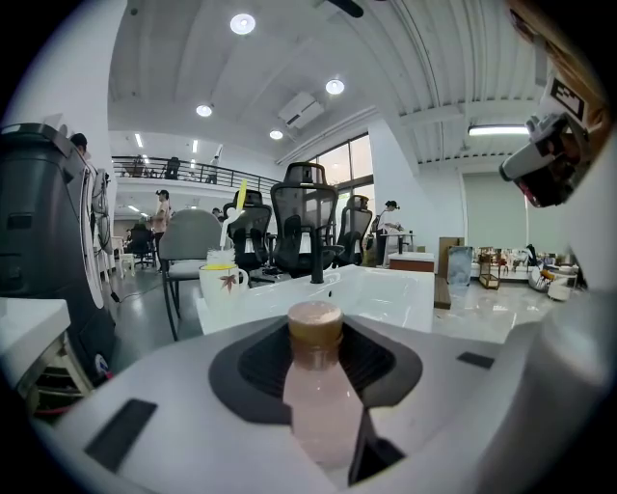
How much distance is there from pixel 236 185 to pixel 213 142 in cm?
190.7

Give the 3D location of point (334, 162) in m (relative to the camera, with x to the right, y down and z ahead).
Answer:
(0.826, -3.035, 4.856)

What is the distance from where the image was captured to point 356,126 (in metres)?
3.743

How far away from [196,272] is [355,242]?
1503 millimetres

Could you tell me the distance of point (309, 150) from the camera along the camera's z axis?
197.61 inches

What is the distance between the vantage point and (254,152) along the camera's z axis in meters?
5.139

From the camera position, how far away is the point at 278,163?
5.832m

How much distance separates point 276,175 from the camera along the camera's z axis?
594.2 centimetres

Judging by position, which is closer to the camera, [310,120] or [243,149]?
[310,120]

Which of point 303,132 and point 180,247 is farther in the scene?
point 303,132

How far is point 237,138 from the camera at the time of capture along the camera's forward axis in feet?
14.687

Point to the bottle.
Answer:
[315, 387]

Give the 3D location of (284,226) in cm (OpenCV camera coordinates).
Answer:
(-20.3, -15.0, 110.1)

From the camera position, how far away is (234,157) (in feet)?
15.548

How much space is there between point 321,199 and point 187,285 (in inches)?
82.51

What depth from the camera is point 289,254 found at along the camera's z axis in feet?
3.500

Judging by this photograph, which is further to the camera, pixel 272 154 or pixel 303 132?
pixel 272 154

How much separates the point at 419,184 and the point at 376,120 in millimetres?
2468
